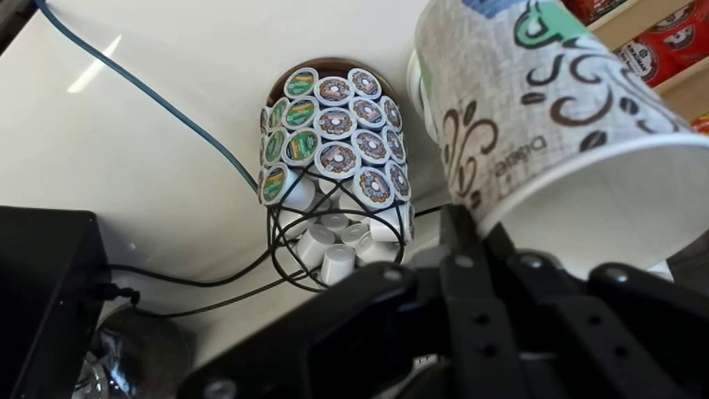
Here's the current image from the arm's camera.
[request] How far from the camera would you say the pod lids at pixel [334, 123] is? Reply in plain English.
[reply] That's 58.9 centimeters.
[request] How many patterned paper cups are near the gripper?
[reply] At least one
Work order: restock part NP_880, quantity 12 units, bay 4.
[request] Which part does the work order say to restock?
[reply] The work order says to restock part NP_880.
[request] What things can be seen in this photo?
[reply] The photo shows a wire holder of coffee pods, a patterned paper cup, a black gripper, some cables, a black box-like object and red packages on a white surface.
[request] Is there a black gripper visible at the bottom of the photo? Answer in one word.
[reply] Yes
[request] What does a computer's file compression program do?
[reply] It encodes files so that they take up less storage space.
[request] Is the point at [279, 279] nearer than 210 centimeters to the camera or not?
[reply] yep
